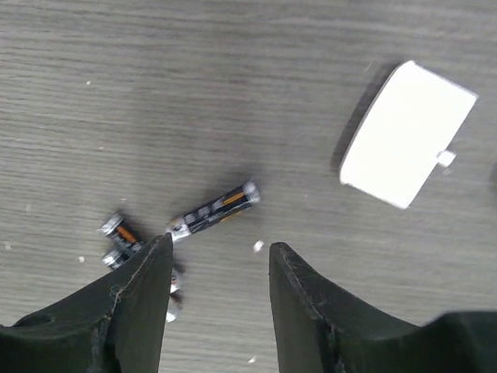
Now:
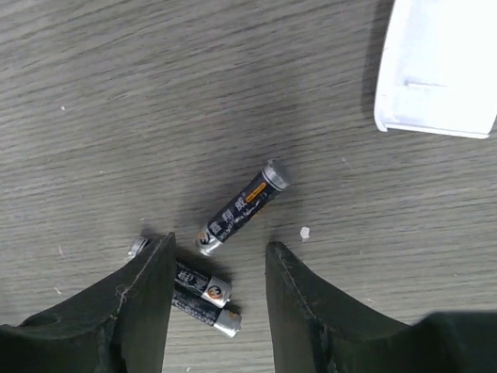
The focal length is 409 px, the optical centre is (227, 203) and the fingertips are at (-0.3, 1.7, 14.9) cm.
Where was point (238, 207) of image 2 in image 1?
[215, 206]
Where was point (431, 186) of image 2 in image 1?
[360, 233]
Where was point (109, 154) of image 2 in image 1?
[115, 135]
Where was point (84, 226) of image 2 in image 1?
[63, 191]
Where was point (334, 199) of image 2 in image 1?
[289, 224]
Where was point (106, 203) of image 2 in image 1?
[94, 177]
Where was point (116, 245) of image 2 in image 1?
[88, 216]
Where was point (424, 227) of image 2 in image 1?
[347, 263]
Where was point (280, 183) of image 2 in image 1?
[256, 196]
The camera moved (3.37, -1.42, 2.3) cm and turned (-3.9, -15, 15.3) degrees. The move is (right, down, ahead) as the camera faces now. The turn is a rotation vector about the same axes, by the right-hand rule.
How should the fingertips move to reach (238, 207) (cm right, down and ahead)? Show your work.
Same point in image 1: (215, 206)
Lens distortion: small
Corrected for the turn = (215, 206) rotated by (3.9, 15, -15.3) degrees = (320, 167)
Shift in x = 320 - 238 = 82 px
Pixels from centre = 320 - 227 = 93 px
Depth = (focal length * move right - pixels from centre * move ahead) / shift = (409 * 3.37 - 93 * 2.3) / 82 = (1378.33 - 213.9) / 82 = 1164.43 / 82 = 14.2 cm
Right of the camera = (x - centre x) * depth / focal length = (238 - 227) * 14.2 / 409 = 0.4 cm
Down from the camera = (y - centre y) * depth / focal length = (207 - 203) * 14.2 / 409 = 0.1 cm
From the fingertips = (right, down, depth) - fingertips = (0.4, 0.1, 14.2) - (-0.3, 1.7, 14.9) = (0.7, -1.6, -0.7) cm
If I closed now, would that point be between the fingertips? maybe
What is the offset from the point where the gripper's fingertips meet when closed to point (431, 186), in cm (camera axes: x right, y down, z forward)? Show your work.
Same point in image 1: (360, 233)
Lens distortion: small
Corrected for the turn = (360, 233) rotated by (3.9, 15, -15.3) degrees = (491, 151)
Shift in x = 491 - 431 = 60 px
Pixels from centre = 491 - 227 = 264 px
Depth = (focal length * move right - pixels from centre * move ahead) / shift = (409 * 3.37 - 264 * 2.3) / 60 = (1378.33 - 607.2) / 60 = 771.13 / 60 = 12.9 cm
Right of the camera = (x - centre x) * depth / focal length = (431 - 227) * 12.9 / 409 = 6.4 cm
Down from the camera = (y - centre y) * depth / focal length = (186 - 203) * 12.9 / 409 = -0.5 cm
From the fingertips = (right, down, depth) - fingertips = (6.4, -0.5, 12.9) - (-0.3, 1.7, 14.9) = (6.7, -2.2, -2.0) cm
If I closed now, would that point be between the fingertips? no
